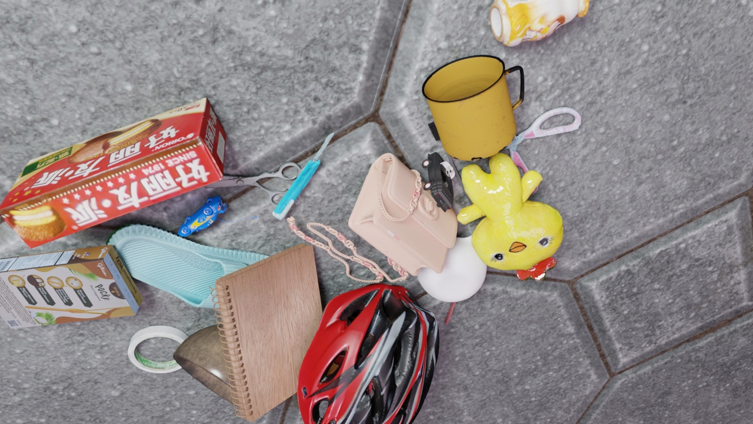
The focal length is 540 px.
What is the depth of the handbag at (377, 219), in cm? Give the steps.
Opposite edges: (310, 243), (418, 171)
Real size across the view ≈ 18.6 cm
Apparent size = √((418 - 310)² + (243 - 171)²) = 130 px
Depth = focal length × real size / apparent size = 540 × 18.6 / 130 = 77.3 cm
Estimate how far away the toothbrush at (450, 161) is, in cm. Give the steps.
Opposite edges: (433, 121), (460, 194)
Real size across the view ≈ 11.1 cm
Apparent size = √((460 - 433)² + (194 - 121)²) = 78 px
Depth = focal length × real size / apparent size = 540 × 11.1 / 78 = 76.8 cm
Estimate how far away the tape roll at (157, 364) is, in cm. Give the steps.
Opposite edges: (131, 338), (186, 338)
Real size across the view ≈ 8.9 cm
Apparent size = 186 - 131 = 55 px
Depth = focal length × real size / apparent size = 540 × 8.9 / 55 = 87.4 cm
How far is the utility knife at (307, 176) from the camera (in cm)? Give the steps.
Opposite edges: (334, 133), (276, 218)
Real size across the view ≈ 13.8 cm
Apparent size = √((334 - 276)² + (218 - 133)²) = 103 px
Depth = focal length × real size / apparent size = 540 × 13.8 / 103 = 72.3 cm
